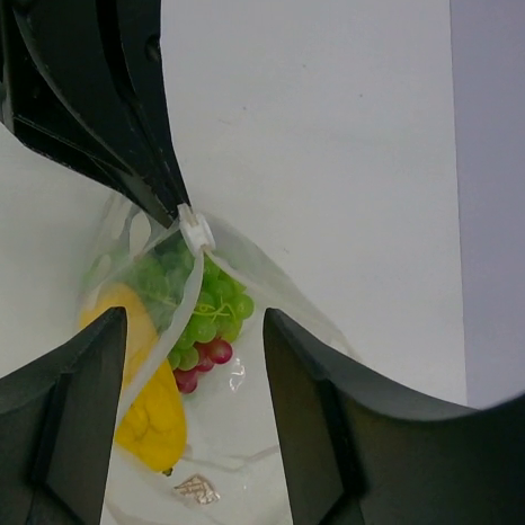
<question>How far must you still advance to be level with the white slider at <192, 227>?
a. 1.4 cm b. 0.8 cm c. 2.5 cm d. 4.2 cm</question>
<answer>d.</answer>
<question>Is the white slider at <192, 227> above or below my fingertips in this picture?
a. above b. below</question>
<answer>a.</answer>
